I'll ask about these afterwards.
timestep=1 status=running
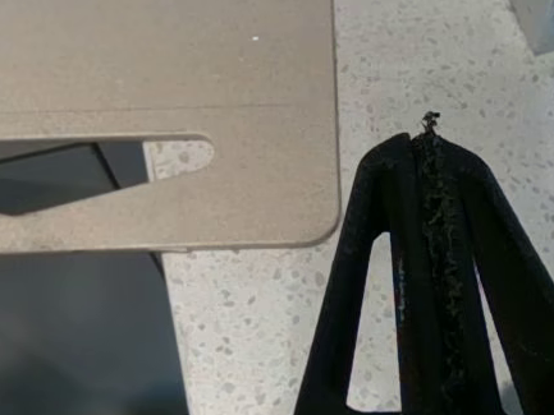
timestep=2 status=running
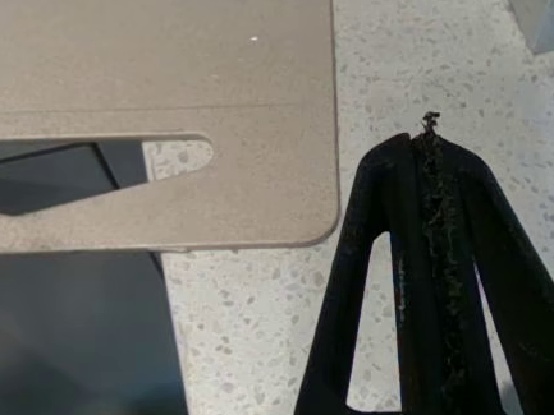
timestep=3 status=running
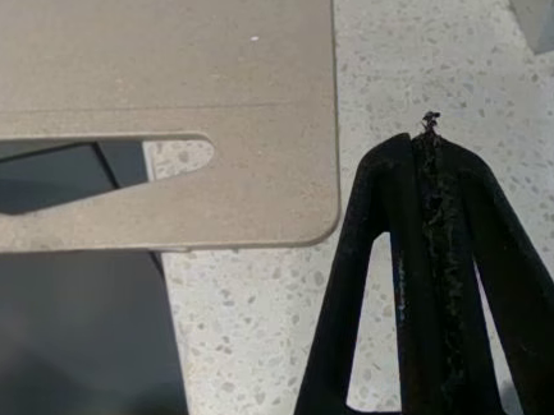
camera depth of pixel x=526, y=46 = 34.9 centimetres.
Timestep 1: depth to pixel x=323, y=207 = 32.0 centimetres.
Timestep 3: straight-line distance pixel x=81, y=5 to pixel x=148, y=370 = 48.3 centimetres.
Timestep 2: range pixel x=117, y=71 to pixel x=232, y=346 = 12.8 centimetres.
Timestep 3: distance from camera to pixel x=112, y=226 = 32.1 centimetres.
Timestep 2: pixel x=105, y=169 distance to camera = 34.5 centimetres.
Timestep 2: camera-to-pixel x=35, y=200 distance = 35.5 centimetres.
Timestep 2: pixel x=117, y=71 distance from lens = 35.3 centimetres.
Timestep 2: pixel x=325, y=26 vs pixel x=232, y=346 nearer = Pixel x=232, y=346.
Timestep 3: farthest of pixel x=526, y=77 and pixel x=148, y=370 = Pixel x=148, y=370.
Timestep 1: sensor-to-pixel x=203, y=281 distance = 31.6 centimetres.
